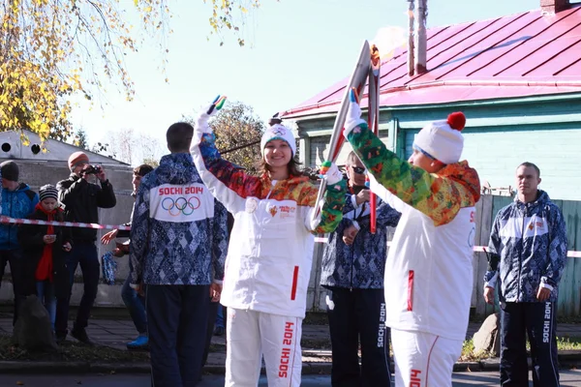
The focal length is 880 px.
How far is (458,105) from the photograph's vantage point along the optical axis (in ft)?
57.8

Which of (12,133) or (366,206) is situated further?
(12,133)

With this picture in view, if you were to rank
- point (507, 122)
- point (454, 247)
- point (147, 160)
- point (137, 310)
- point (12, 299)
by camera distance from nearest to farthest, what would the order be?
point (454, 247) → point (137, 310) → point (12, 299) → point (507, 122) → point (147, 160)

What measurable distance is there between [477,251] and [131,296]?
18.4 feet

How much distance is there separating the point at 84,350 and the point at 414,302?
16.6ft

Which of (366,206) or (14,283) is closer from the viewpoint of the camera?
(366,206)

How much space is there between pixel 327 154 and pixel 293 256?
0.66 metres

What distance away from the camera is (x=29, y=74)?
1194cm

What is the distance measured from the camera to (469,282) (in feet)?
15.6

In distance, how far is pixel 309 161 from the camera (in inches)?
866

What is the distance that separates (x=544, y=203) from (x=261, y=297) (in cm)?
346

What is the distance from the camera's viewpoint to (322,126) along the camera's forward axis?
830 inches

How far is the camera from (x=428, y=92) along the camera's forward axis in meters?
18.8

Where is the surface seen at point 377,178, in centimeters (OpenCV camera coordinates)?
(42, -7, 427)

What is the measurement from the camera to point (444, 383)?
15.1ft

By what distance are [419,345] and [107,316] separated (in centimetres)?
802

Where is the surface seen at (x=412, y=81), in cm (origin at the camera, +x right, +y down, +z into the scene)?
(276, -252, 1972)

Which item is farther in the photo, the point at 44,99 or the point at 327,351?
the point at 44,99

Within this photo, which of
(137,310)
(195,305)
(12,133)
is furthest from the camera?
(12,133)

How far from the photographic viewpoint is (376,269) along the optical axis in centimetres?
676

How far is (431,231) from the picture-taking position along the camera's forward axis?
4617mm

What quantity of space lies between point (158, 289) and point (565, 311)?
397 inches

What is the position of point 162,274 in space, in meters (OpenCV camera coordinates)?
(-0.89, 0.56, 6.09)
